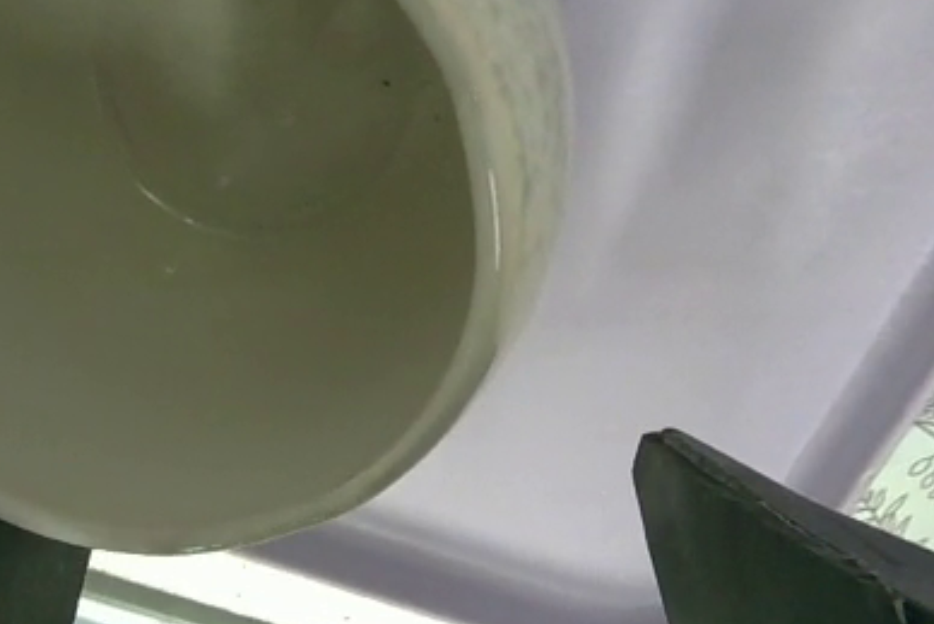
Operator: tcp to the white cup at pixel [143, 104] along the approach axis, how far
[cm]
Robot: About 4.5 centimeters.
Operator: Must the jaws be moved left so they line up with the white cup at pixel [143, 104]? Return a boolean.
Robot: True
